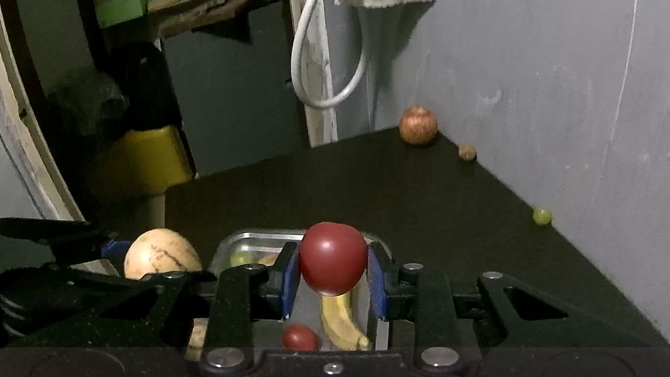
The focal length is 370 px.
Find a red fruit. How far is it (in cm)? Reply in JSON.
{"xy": [333, 251], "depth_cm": 13.5}
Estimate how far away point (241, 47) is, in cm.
110.1
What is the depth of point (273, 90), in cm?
123.0
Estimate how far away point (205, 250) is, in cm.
43.8
